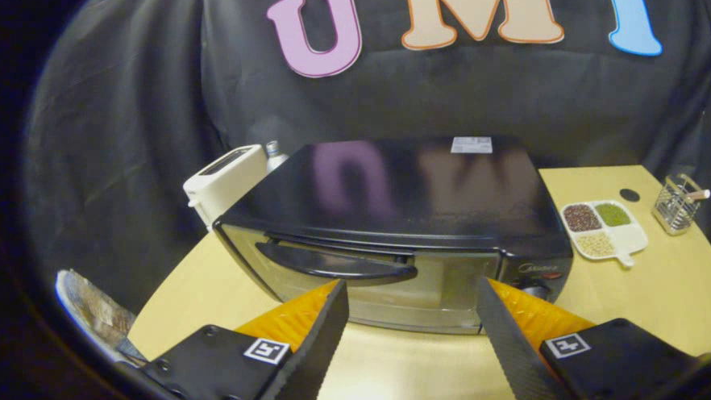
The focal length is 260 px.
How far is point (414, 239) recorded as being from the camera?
0.581 ft

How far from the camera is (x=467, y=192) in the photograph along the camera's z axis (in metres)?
0.210

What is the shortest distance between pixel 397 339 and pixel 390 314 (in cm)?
6.9

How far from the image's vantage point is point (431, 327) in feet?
0.832

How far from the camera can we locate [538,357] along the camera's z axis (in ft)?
0.178

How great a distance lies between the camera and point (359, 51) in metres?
0.538

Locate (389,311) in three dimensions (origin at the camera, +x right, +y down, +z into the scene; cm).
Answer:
(2.9, 13.0, 24.5)

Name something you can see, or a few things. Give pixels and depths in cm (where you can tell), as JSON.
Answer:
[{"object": "white toaster", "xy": [224, 181], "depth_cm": 49.6}, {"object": "sticker", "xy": [471, 144], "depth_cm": 29.3}, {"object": "wire basket", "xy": [675, 203]}]

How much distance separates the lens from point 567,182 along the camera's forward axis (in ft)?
1.437

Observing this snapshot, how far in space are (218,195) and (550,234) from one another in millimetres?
536

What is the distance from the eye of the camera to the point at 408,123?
0.623 m

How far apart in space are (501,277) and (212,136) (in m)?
0.931

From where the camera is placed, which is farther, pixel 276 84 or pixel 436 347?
pixel 276 84

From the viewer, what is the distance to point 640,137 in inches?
13.44

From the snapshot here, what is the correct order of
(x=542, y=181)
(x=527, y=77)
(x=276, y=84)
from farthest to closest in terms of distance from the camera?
1. (x=276, y=84)
2. (x=527, y=77)
3. (x=542, y=181)

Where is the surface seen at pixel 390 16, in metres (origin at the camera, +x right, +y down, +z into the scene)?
(0.049, -0.458, 0.444)

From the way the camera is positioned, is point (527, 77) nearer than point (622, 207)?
No

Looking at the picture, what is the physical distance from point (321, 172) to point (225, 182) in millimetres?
305
